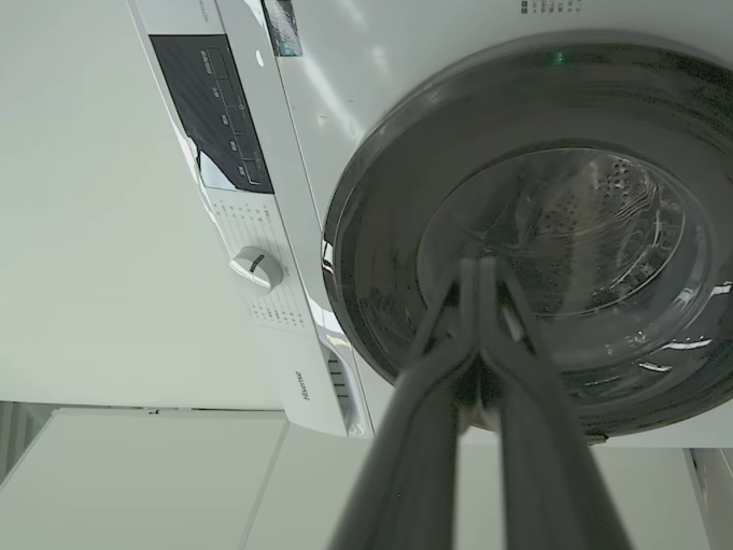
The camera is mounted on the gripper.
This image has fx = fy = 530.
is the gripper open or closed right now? it looks closed, with the tips pressed together.
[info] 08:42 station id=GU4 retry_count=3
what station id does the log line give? the station id is GU4.
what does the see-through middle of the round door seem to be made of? clear glass or plastic
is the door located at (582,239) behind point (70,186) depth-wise no
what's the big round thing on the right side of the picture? it's the round glass door of a front-loading washing machine.
